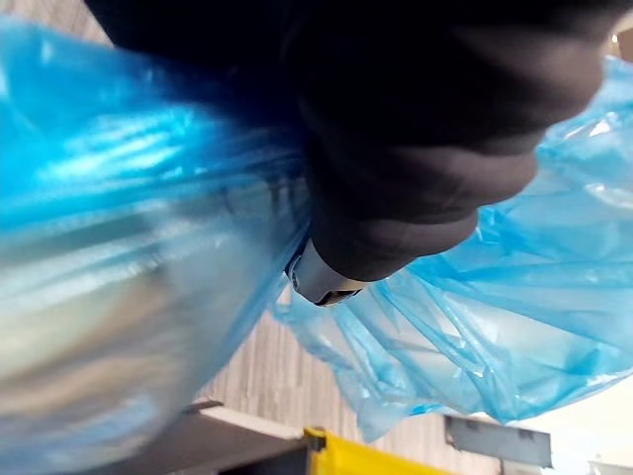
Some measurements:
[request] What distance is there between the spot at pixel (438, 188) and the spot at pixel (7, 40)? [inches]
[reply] approx. 5.0in
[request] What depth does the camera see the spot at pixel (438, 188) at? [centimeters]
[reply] approx. 6.2cm
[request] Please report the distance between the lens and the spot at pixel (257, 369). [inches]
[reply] approx. 33.8in
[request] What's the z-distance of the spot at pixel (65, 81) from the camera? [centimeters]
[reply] approx. 9.0cm
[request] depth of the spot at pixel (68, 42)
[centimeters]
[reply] approx. 9.1cm
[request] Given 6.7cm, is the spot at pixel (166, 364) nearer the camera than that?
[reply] nope
